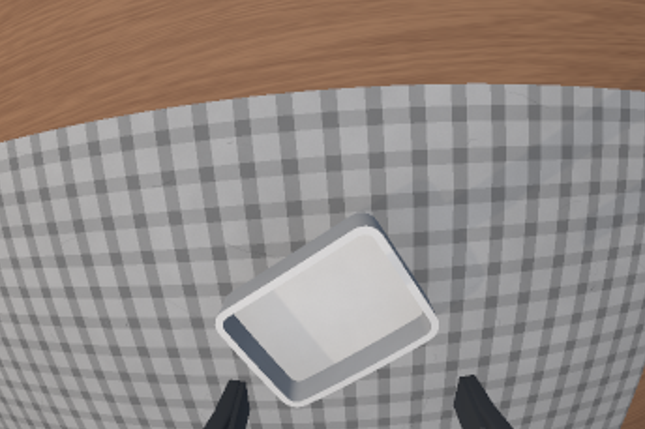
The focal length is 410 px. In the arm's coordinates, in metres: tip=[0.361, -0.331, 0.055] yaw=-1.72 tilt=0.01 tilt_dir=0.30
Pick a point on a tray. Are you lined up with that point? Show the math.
Tray: at (329, 313)
Going straight down, the gripper lands at: (347, 320)
Offset right in the image ~ -0.010 m
Offset up in the image ~ 0.004 m
Image right, in the arm's axes = (cos(yaw), sin(yaw)) = (cos(-1.72), sin(-1.72)) = (-0.149, -0.989)
Image up, in the arm's axes = (-sin(yaw), cos(yaw)) = (0.989, -0.149)
Move = offset right * image right + offset up * image up = -0.010 * (-0.149, -0.989) + 0.004 * (0.989, -0.149) = (0.005, 0.009) m
Target = tip + move = (0.361, -0.331) + (0.005, 0.009) = (0.366, -0.322) m
Length of the move = sqrt(0.005**2 + 0.009**2) = 0.010 m
Lined up (within 0.02 m)? 0.010 < 0.02, so yes
